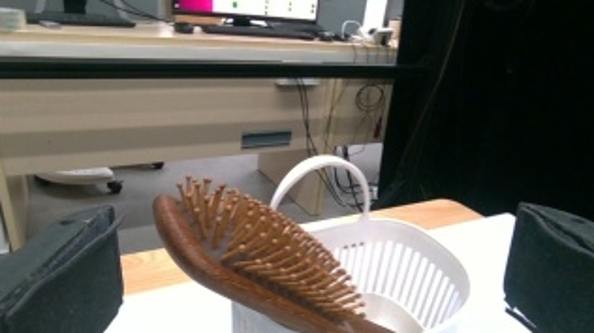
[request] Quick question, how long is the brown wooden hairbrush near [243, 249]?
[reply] 0.124 meters or so.
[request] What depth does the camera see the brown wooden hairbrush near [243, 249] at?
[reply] Estimated at 0.182 meters.
